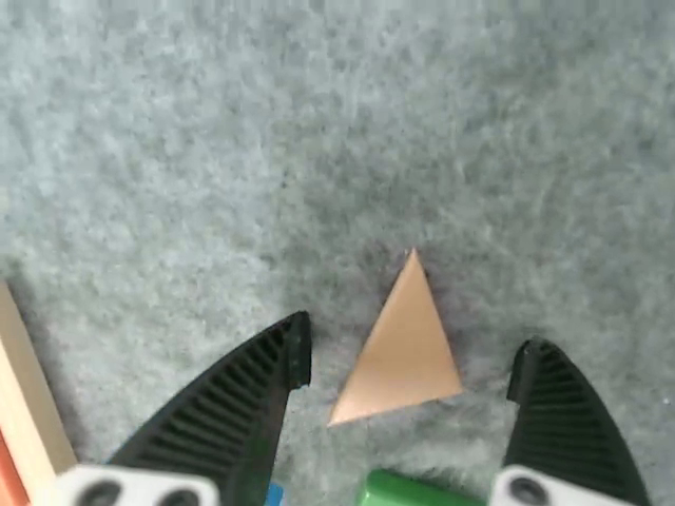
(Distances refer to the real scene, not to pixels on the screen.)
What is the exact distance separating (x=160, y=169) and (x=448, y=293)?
74 mm

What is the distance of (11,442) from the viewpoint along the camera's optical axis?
123 millimetres

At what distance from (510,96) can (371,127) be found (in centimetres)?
3.0

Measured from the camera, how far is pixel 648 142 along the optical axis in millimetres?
102

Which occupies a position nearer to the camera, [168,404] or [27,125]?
[168,404]

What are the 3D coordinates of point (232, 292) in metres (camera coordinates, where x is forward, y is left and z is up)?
(0.118, 0.029, -0.010)

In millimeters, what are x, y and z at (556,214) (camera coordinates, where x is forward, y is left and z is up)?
(107, -47, 9)

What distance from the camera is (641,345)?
0.365 feet

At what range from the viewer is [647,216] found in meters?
0.105

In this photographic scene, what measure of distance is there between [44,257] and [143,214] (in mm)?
30

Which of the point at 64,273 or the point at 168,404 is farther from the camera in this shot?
the point at 64,273

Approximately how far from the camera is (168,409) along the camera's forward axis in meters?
0.088

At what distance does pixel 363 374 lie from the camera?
0.113 metres

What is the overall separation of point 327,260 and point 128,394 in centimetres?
6.5

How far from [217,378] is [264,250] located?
33 mm

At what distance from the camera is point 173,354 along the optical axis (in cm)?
12.3

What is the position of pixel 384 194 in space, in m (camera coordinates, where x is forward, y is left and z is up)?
(0.109, -0.008, 0.014)

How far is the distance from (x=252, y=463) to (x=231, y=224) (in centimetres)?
5.5

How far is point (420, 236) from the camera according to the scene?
111 mm

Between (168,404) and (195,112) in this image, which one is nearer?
(168,404)

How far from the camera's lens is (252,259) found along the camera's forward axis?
0.379 ft
